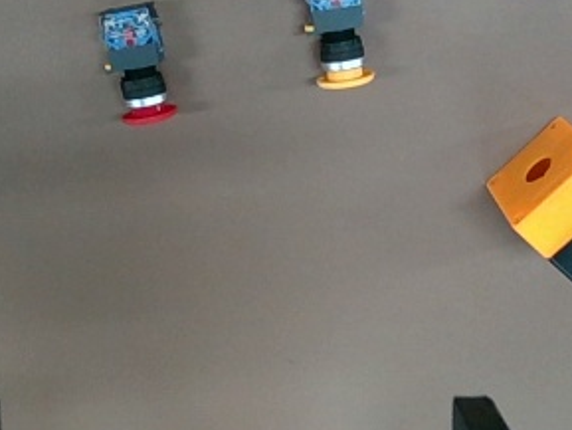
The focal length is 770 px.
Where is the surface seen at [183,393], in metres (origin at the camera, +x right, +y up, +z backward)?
(-0.083, -0.142, -0.633)

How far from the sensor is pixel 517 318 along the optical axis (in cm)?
60.5

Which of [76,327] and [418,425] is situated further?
[418,425]

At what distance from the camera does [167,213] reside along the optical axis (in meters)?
0.57

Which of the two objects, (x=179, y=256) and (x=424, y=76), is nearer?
(x=424, y=76)

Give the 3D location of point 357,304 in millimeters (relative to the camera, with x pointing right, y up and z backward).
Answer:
(54, -67, -599)

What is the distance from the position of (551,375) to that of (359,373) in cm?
15.3

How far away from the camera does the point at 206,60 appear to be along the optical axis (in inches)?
20.37

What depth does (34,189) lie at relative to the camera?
0.56 meters

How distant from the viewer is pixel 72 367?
622 millimetres

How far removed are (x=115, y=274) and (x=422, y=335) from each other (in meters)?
0.24

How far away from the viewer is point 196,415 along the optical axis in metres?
0.64

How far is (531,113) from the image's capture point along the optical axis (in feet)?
1.75

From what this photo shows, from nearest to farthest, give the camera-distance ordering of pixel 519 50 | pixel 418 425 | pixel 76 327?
pixel 519 50 → pixel 76 327 → pixel 418 425

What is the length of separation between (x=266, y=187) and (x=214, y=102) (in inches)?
2.90

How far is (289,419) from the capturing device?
645 mm

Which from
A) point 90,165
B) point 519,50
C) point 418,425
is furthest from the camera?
point 418,425

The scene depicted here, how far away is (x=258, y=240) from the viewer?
576 mm

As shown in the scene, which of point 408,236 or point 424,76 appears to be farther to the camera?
point 408,236

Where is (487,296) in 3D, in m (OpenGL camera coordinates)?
(0.154, -0.061, -0.597)

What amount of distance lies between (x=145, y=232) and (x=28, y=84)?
0.448 ft

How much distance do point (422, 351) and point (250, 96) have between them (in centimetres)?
24.7

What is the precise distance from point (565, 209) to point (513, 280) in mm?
119
